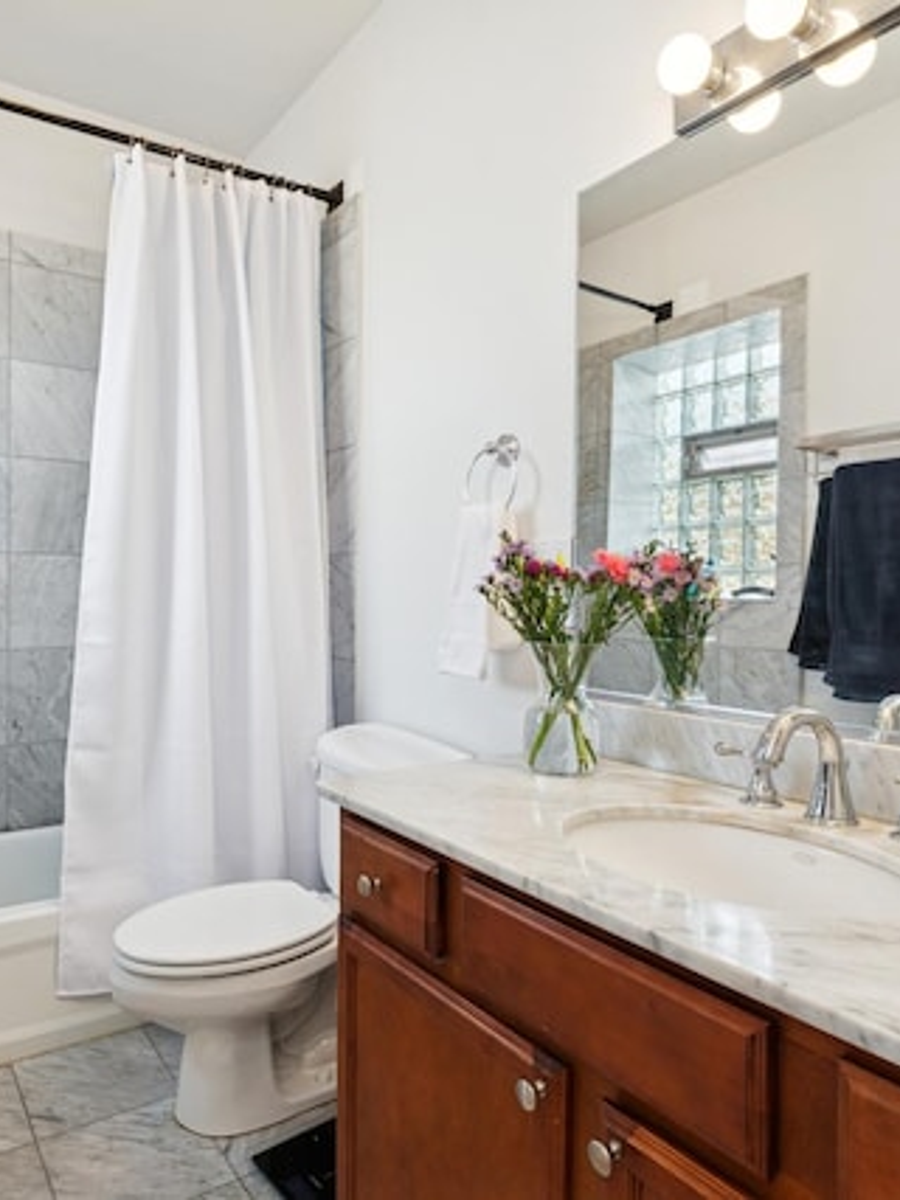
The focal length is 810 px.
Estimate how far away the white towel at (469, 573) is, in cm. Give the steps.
Endpoints: (489, 503), (476, 678)
Real size ~ 36.9 cm
Apparent size = sqrt((489 - 476)**2 + (678 - 503)**2) = 175 px
Distance = focal length * real size / apparent size = 810 * 36.9 / 175 = 170.8 cm
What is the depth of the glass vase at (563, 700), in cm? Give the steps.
Endpoints: (562, 641), (562, 776)
Real size ~ 22.7 cm
Apparent size = 776 - 641 = 135 px
Distance = focal length * real size / apparent size = 810 * 22.7 / 135 = 136.2 cm
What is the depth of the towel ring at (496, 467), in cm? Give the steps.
Endpoints: (505, 432), (505, 506)
Real size ~ 15.9 cm
Apparent size = 506 - 432 = 74 px
Distance = focal length * real size / apparent size = 810 * 15.9 / 74 = 174.0 cm
